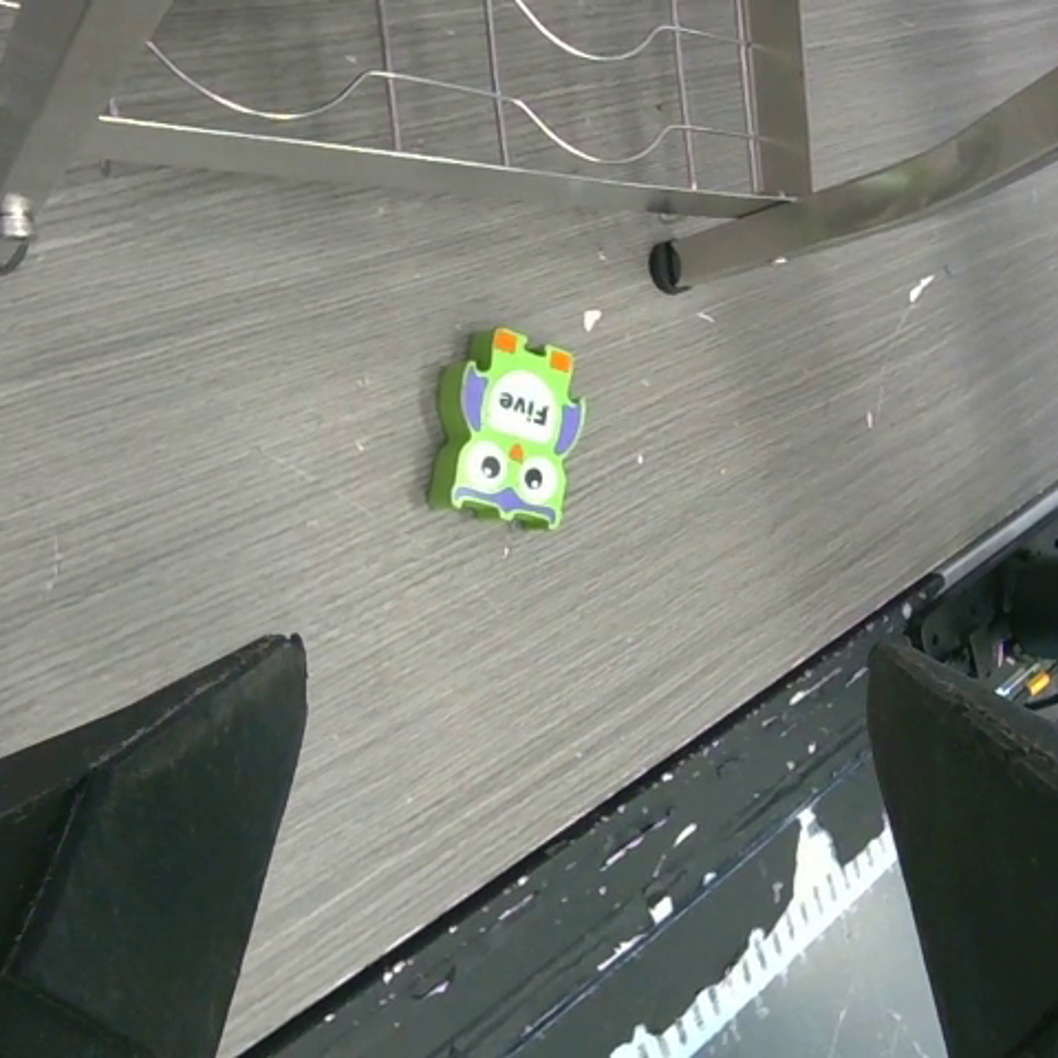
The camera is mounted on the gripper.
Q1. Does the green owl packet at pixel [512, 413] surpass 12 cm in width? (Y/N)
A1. N

